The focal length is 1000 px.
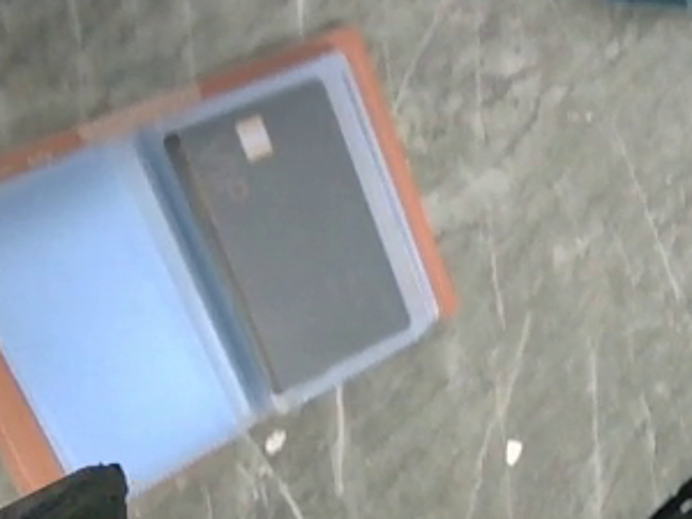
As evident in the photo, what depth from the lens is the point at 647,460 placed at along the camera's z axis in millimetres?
431

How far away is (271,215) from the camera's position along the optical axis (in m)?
0.311

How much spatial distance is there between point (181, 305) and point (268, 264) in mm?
30

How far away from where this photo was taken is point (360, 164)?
0.326m

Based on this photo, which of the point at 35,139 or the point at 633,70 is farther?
the point at 633,70

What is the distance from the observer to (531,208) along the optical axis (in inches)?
15.52

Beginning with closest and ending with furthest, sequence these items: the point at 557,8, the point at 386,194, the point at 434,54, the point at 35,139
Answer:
the point at 35,139
the point at 386,194
the point at 434,54
the point at 557,8

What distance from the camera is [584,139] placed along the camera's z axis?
1.347ft

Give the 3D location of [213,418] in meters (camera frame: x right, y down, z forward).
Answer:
(-0.040, 0.049, 0.308)

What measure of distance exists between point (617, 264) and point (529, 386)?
0.232 ft

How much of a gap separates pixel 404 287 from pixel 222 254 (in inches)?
2.48

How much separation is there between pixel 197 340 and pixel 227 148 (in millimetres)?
58

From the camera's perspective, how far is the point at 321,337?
320 mm

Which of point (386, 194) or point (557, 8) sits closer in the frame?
point (386, 194)

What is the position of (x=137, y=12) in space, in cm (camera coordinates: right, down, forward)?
(-6.0, -7.1, 31.1)

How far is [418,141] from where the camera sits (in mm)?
365

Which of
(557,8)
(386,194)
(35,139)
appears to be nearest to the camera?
(35,139)

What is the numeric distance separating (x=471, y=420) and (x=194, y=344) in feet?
0.402

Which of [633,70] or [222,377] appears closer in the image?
[222,377]

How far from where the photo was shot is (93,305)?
0.290 meters

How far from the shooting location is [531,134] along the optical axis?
1.295ft

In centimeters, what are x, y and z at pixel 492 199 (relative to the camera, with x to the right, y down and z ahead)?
(5.7, -2.2, 38.3)

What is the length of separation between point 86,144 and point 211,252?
0.045 metres
